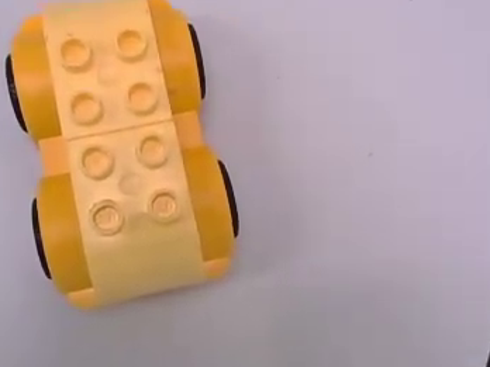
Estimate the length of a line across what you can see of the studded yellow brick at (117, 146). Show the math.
Physical size ≈ 8.9 cm
Opposite edges: (85, 2), (151, 293)
Size in the image = √((151 - 85)² + (293 - 2)²) = 298 px
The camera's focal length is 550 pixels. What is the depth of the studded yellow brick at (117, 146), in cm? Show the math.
Depth = focal length × physical size / size in the image = 550 × 8.9 / 298 = 16.4 cm
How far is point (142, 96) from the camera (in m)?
0.159
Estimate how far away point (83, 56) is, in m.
0.157
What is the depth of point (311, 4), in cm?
21.3
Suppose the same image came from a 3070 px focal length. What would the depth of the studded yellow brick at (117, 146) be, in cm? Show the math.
Depth = focal length × physical size / size in the image = 3070 × 8.9 / 298 = 91.7 cm
